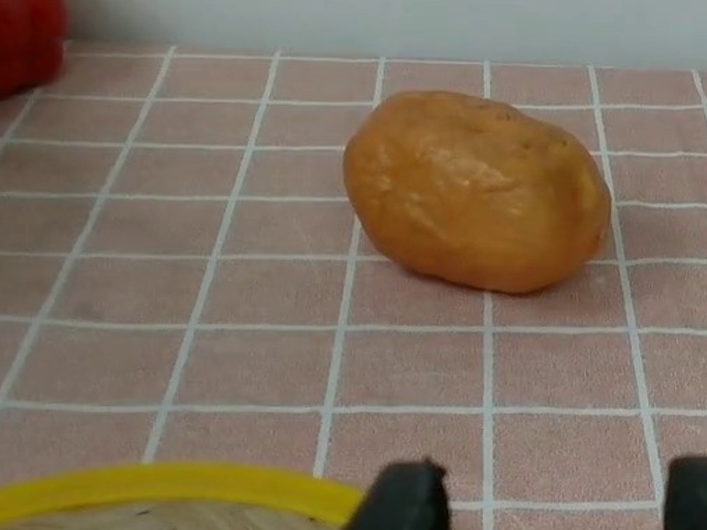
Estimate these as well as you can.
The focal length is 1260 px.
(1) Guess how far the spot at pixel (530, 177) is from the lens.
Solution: 14.8 inches
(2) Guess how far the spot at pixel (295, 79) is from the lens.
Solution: 20.7 inches
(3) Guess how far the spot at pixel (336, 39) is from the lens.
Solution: 21.8 inches
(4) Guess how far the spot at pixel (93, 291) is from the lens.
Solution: 16.4 inches
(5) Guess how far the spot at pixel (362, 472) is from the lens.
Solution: 13.5 inches
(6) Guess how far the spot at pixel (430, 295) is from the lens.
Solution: 15.9 inches
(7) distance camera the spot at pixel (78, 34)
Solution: 22.5 inches
